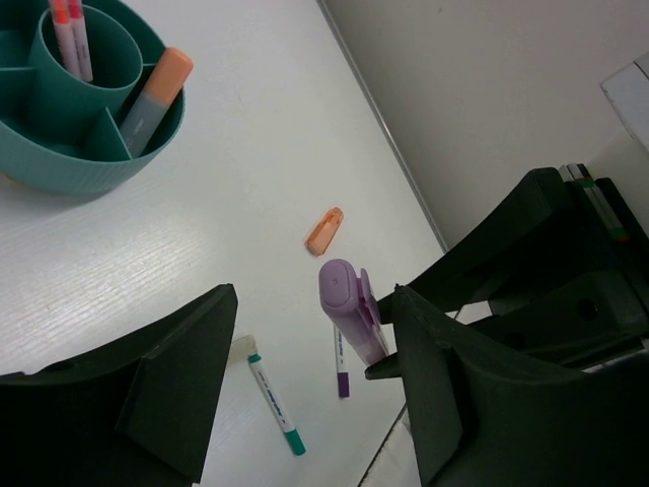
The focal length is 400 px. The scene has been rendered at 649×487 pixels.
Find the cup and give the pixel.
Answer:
(91, 162)

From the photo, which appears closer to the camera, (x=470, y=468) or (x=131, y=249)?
(x=470, y=468)

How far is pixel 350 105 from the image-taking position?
0.66m

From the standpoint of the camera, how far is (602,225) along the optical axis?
0.474 feet

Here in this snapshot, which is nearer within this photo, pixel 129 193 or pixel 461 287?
pixel 461 287

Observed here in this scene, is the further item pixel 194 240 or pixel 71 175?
pixel 194 240

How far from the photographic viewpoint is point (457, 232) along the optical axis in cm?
84.3

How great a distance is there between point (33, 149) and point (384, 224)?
0.49m

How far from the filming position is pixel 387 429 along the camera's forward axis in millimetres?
539

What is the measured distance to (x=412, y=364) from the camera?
0.12 meters

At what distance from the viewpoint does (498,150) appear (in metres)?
0.72

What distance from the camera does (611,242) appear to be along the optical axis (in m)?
0.14

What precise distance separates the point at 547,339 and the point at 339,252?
415 mm

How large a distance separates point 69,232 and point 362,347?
11.24 inches

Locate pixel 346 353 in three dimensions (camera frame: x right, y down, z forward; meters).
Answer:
(0.023, 0.143, 0.518)

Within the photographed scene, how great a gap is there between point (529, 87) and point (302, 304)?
516 millimetres

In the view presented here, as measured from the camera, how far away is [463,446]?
72 mm

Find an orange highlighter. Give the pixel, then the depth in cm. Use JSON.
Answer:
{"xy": [157, 89], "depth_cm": 31.8}

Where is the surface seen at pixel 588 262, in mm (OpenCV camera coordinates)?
(99, 7, 150)
